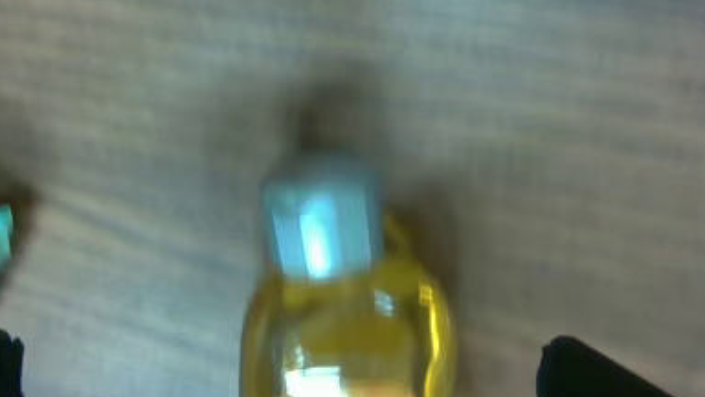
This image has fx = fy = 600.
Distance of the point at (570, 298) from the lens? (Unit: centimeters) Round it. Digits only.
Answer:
19
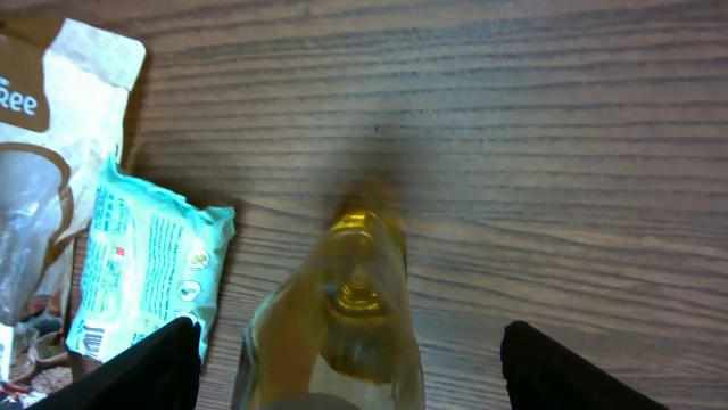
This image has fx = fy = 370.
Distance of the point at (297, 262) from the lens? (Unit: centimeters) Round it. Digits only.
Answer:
21
